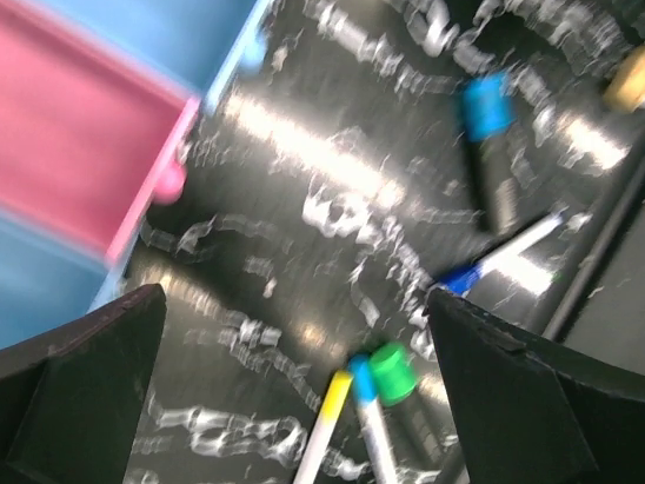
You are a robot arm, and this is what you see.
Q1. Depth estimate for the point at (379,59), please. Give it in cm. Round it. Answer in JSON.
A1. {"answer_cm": 28}

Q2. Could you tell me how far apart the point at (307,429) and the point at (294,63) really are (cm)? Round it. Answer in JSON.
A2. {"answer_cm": 24}

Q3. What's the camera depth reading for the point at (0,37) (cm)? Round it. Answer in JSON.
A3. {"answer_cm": 21}

